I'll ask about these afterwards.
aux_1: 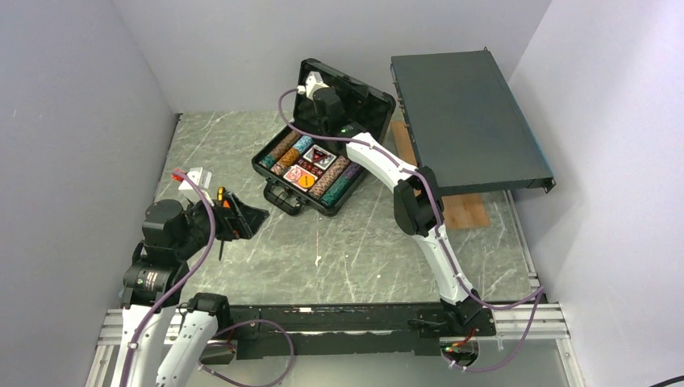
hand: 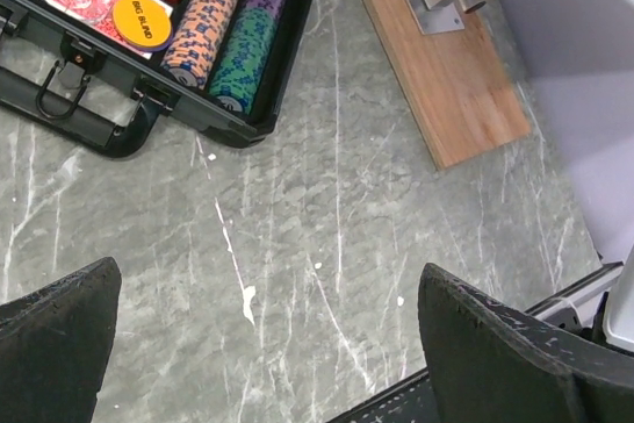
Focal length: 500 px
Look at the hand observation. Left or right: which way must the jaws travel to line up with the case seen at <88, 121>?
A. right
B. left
B. left
